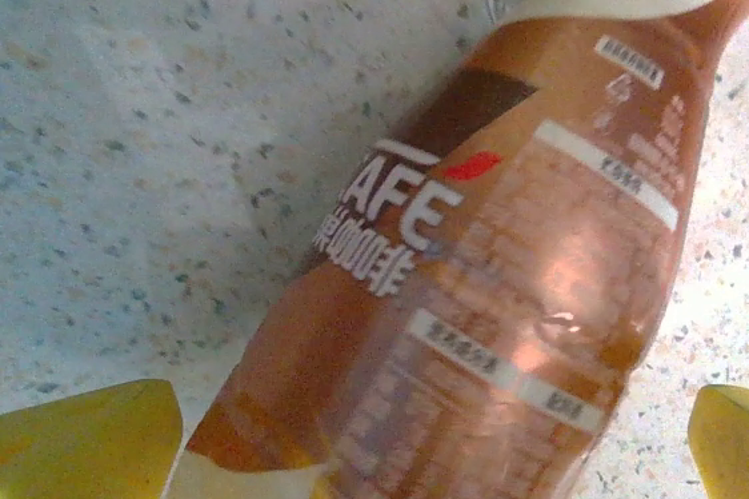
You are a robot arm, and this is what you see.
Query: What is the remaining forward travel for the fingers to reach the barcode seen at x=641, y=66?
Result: ~0.3 inches
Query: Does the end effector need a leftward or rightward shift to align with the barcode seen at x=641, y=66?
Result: Right
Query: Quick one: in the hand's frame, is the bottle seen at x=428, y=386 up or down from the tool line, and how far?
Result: Up by 1.0 inches
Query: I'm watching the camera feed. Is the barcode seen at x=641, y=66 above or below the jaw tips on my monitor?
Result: Above
